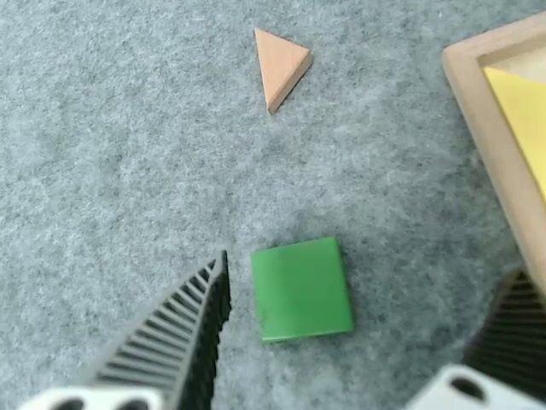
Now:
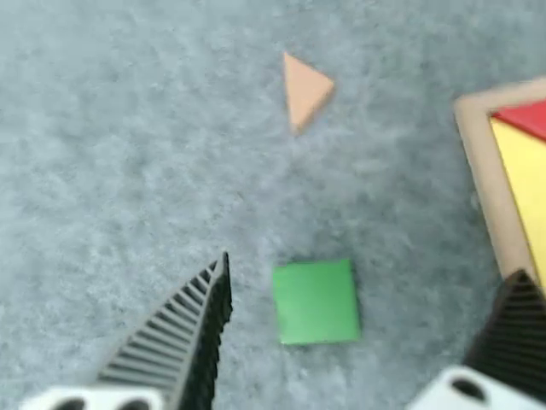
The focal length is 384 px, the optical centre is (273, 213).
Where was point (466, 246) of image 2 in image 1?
[471, 212]
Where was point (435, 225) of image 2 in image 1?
[433, 192]
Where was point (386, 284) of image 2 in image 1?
[381, 264]
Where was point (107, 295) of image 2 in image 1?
[81, 299]
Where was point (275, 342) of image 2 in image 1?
[258, 340]
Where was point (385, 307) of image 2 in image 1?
[381, 291]
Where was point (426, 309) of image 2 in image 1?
[431, 290]
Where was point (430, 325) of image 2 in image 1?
[436, 309]
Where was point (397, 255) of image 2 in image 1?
[392, 231]
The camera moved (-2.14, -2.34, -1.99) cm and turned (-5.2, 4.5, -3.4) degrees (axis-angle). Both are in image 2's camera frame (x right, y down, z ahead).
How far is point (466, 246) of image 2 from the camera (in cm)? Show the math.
In image 1: (471, 212)
Lens distortion: small
With the camera's turn undone = (471, 212) rotated by (5.2, -4.5, 3.4) degrees = (435, 188)
Shift in y = 188 - 246 = -58 px
Pixels from centre = 188 - 213 = -25 px
Depth = (focal length × move down - pixels from centre × move ahead) / shift = (384 × (-2.34) - (-25) × (-1.99)) / (-58) = (-898.56 - 49.75) / (-58) = -948.31 / (-58) = 16.4 cm
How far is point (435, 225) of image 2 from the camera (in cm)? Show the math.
In image 1: (433, 192)
Lens distortion: small
With the camera's turn undone = (433, 192) rotated by (5.2, -4.5, 3.4) degrees = (402, 166)
Shift in y = 166 - 225 = -59 px
Pixels from centre = 166 - 213 = -47 px
Depth = (focal length × move down - pixels from centre × move ahead) / shift = (384 × (-2.34) - (-47) × (-1.99)) / (-59) = (-898.56 - 93.53) / (-59) = -992.09 / (-59) = 16.8 cm
